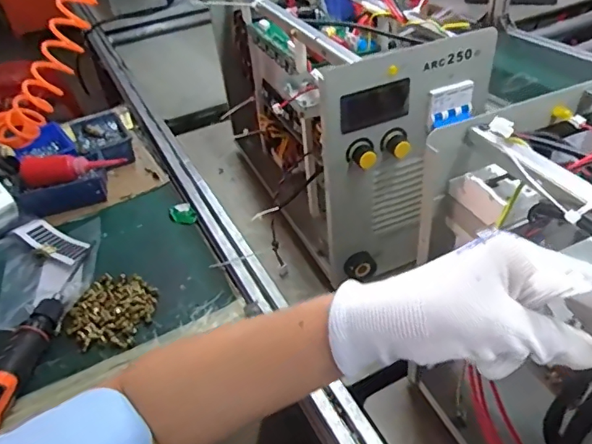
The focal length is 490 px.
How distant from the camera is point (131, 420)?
328mm

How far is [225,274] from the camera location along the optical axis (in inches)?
27.51

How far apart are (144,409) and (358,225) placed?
1.125ft

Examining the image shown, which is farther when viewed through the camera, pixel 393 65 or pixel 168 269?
pixel 168 269

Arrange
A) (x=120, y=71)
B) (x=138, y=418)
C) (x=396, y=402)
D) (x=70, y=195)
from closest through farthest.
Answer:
(x=138, y=418)
(x=396, y=402)
(x=70, y=195)
(x=120, y=71)

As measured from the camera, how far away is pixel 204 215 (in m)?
0.82

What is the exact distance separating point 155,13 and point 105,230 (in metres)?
1.37

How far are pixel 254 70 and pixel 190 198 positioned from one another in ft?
0.79

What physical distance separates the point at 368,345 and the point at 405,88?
31.7cm

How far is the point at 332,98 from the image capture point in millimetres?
480

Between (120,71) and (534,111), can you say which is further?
(120,71)

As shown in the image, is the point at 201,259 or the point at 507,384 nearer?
the point at 507,384

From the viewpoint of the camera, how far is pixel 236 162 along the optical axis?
37.87 inches

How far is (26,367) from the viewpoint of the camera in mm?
588

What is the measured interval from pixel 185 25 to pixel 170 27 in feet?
0.21

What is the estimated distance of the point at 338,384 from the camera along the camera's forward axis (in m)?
0.56

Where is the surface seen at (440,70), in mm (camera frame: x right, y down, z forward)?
(150, -157, 510)

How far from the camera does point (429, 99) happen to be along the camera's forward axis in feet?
1.72

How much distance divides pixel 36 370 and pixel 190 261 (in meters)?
0.24

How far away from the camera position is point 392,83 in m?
0.49

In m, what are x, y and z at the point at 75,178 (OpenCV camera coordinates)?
(-0.381, -0.075, 0.851)

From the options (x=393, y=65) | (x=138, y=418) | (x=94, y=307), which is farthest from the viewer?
(x=94, y=307)

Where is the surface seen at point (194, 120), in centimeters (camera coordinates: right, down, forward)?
(-24.2, -24.2, 116.8)
